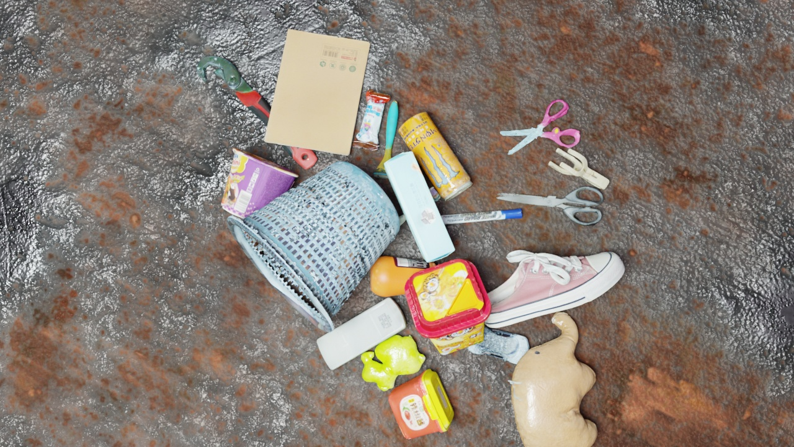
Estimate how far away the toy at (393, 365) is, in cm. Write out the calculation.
Edges: (363, 380), (417, 345)
Physical size ≈ 10.4 cm
Size in the image = √((417 - 363)² + (380 - 345)²) = 64 px
Focal length ≈ 570 px
Distance = focal length · physical size / size in the image = 570 · 10.4 / 64 = 92.6 cm
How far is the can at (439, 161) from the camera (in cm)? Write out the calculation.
Edges: (409, 117), (459, 193)
Physical size ≈ 15.1 cm
Size in the image = √((459 - 409)² + (193 - 117)²) = 91 px
Distance = focal length · physical size / size in the image = 570 · 15.1 / 91 = 94.6 cm
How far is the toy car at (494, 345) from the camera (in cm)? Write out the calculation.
Edges: (469, 346), (520, 359)
Physical size ≈ 8.6 cm
Size in the image = √((520 - 469)² + (359 - 346)²) = 53 px
Distance = focal length · physical size / size in the image = 570 · 8.6 / 53 = 92.5 cm
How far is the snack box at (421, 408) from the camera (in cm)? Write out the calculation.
Edges: (416, 376), (442, 432)
Physical size ≈ 9.9 cm
Size in the image = √((442 - 416)² + (432 - 376)²) = 62 px
Distance = focal length · physical size / size in the image = 570 · 9.9 / 62 = 91.0 cm
